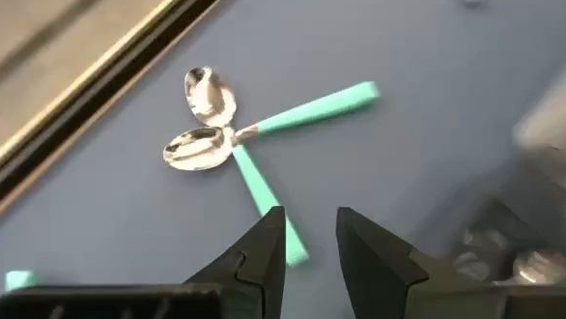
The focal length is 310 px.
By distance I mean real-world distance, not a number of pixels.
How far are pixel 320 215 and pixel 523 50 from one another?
0.250m

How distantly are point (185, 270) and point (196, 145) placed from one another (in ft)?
0.345

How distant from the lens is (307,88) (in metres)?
0.295

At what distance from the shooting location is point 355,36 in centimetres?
30.7

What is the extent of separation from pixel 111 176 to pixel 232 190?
112 millimetres

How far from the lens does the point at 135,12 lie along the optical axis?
1.303 metres

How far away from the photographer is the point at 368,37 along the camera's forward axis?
0.306 m

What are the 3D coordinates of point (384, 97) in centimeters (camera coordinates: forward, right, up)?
(29.0, 9.4, 5.8)

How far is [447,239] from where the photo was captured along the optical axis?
0.257m

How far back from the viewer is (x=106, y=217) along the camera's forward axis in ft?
0.895

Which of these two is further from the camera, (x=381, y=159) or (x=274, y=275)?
(x=381, y=159)

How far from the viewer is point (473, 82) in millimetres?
290

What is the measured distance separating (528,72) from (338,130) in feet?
0.617

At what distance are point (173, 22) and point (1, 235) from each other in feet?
0.809

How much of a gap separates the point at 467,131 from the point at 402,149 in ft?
0.204

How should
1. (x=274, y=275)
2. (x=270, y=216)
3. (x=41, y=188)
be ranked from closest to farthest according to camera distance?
(x=274, y=275)
(x=270, y=216)
(x=41, y=188)

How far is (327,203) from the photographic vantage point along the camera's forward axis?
0.881 ft

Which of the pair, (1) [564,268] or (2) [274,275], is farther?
(1) [564,268]

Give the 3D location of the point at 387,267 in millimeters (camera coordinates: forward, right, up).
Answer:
(66, 22, -23)

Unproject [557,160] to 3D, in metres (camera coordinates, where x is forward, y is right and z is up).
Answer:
(0.200, 0.178, -0.001)

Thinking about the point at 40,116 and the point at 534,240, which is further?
the point at 40,116

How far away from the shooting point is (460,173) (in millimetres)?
270

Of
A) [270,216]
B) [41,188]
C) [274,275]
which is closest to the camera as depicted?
[274,275]
